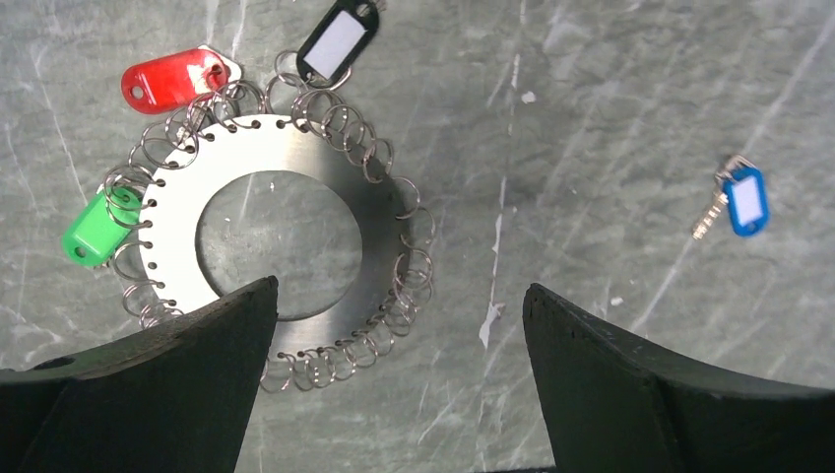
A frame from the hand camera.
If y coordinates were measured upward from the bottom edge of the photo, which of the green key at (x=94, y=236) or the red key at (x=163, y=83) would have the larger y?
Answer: The red key.
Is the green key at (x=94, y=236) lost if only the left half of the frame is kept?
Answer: No.
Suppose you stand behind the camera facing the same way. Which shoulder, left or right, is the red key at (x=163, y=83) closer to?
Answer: Left.
